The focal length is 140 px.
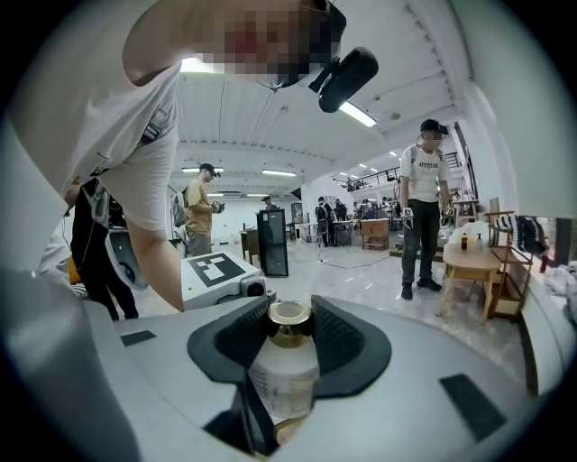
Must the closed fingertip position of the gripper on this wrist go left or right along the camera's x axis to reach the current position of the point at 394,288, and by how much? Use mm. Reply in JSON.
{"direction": "right", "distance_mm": 1202}

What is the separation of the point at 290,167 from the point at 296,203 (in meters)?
1.302

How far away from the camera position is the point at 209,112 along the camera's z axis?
1.762 m

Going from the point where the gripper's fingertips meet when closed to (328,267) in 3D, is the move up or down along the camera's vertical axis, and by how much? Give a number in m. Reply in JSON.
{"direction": "down", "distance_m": 0.610}

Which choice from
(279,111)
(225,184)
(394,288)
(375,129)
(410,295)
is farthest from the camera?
(225,184)

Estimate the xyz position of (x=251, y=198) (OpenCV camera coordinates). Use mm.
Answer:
(-1493, -1207, 4983)

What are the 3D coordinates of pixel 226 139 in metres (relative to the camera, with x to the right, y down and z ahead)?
(-1.489, -2.113, 2.677)

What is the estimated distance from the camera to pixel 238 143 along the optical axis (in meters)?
2.906

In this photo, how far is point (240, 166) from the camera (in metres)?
4.194

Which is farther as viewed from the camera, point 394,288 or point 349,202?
point 349,202

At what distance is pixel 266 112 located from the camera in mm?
2034

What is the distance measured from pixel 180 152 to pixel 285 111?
8.565 ft

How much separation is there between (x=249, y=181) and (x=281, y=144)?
6.859 feet

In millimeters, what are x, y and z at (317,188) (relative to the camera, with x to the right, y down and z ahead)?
(957, -1473, 4645)

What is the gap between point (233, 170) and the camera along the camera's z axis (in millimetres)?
4379

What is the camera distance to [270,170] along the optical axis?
4256mm

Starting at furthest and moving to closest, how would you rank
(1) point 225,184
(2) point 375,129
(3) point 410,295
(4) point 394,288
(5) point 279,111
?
(1) point 225,184 > (2) point 375,129 > (5) point 279,111 > (4) point 394,288 > (3) point 410,295

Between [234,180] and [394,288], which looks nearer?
[394,288]

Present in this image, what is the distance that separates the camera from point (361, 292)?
135.8cm

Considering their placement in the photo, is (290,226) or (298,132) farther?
(290,226)

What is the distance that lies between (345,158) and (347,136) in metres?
0.944

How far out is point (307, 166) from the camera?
4.468 metres

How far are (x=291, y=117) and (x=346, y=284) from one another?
120.17 inches

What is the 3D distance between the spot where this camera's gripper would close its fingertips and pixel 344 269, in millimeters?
2314

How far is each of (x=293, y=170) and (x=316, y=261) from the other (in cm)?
336.4

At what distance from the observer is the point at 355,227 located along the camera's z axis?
4290 millimetres

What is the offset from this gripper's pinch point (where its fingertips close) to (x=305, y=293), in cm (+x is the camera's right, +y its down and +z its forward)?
(17.9, 69.9, 141.5)
